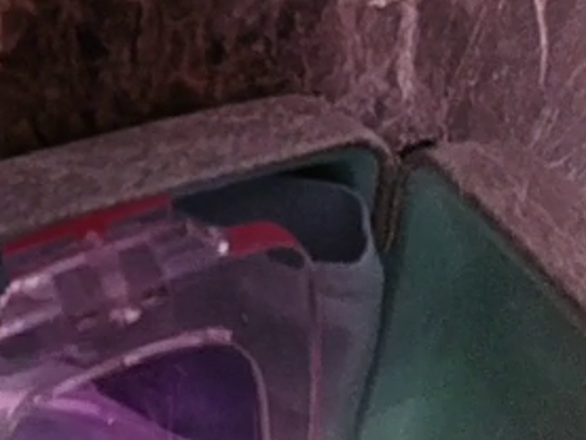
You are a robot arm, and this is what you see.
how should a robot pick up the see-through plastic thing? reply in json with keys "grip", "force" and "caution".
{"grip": "pinch a free edge of the plastic from above", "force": "gentle", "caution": "clear plastic can be hard to see and may crack or bend, so approach slowly and avoid catching the rim around it"}
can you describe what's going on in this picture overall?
it's a dim, blurry close-up of some containers with thick, greyish, rough-looking rims, set against a dark, mottled reddish-brown surface. one on the left holds see-through plastic pieces with purple and red showing, and the area on the right is a plain teal green. nothing seems to be moving, and no gripper is clearly visible.
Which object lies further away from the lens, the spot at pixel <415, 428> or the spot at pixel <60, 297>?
the spot at pixel <415, 428>
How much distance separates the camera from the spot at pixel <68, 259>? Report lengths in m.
0.070 m
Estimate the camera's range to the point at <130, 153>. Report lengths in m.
0.083 m
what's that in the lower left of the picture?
it looks like a clear plastic item, maybe a lid or container, with a purple tint.
